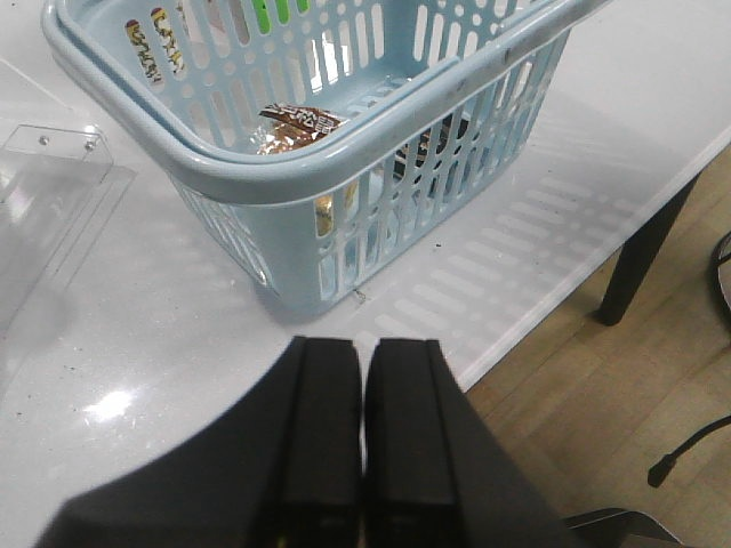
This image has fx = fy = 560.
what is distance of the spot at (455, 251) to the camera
44 centimetres.

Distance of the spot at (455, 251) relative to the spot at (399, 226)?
7 centimetres.

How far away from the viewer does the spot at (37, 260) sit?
45 centimetres.

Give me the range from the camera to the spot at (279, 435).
8 centimetres.

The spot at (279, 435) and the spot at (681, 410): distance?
120 centimetres.

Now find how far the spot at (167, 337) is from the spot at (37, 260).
14 centimetres.

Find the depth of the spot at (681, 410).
107 centimetres.

